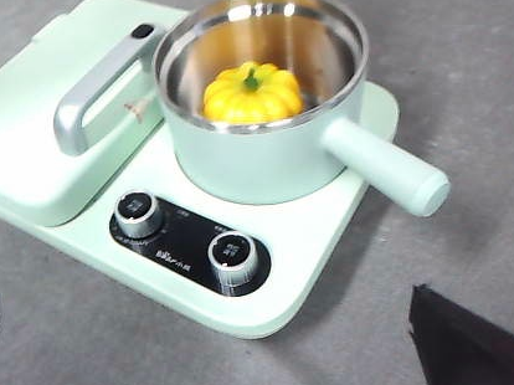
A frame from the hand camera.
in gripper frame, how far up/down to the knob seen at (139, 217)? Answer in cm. For the arm to point straight at the knob seen at (139, 217), its up/down shift in the gripper's own frame is 10.8 centimeters down.
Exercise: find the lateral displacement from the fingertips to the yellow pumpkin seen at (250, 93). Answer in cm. Roughly 3.6 centimeters right for the yellow pumpkin seen at (250, 93).
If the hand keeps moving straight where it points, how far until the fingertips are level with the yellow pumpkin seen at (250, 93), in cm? About 32.2 centimeters, forward only.
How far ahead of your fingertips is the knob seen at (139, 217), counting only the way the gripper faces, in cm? Looks like 26.6 centimeters.
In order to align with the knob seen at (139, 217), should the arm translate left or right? Should be left.
